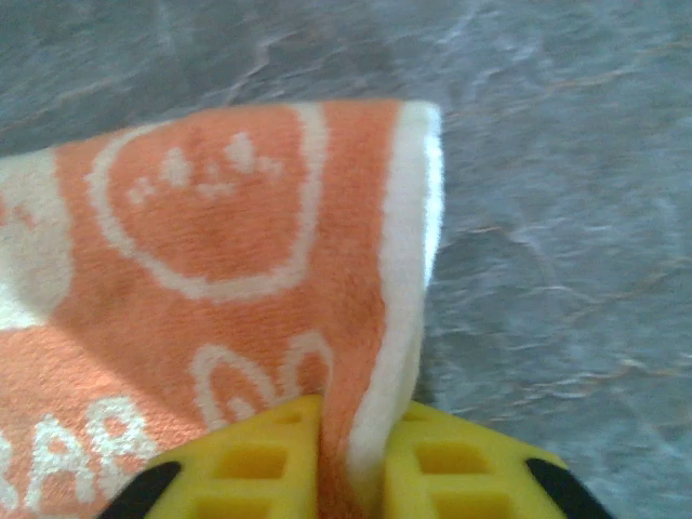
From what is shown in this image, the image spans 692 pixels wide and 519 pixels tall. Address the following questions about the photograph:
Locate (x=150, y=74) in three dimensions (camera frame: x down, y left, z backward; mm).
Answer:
(-44, 49, -102)

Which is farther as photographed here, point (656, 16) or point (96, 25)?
point (96, 25)

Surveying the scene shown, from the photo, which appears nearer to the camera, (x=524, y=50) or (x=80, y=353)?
(x=524, y=50)

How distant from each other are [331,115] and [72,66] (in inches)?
2.78

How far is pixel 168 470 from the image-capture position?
0.062 meters

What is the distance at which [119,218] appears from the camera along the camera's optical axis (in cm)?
9.9

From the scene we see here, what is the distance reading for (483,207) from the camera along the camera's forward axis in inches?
3.46

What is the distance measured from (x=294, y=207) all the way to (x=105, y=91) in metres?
0.059

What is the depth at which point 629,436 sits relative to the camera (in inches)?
3.31

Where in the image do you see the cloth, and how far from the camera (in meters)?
(217, 261), 0.097 meters

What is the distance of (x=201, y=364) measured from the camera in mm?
98

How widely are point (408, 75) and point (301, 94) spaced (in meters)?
0.024

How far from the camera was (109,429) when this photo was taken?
0.345ft

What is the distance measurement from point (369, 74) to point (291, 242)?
4.0 cm

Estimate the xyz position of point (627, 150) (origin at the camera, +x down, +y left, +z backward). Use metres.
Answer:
(-0.021, -0.054, -0.082)

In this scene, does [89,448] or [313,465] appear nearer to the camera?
[313,465]

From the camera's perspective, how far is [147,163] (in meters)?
0.098

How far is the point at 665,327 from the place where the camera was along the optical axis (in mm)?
82
